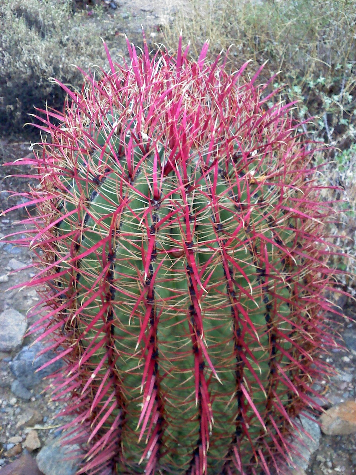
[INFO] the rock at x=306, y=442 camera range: 1.16 m.
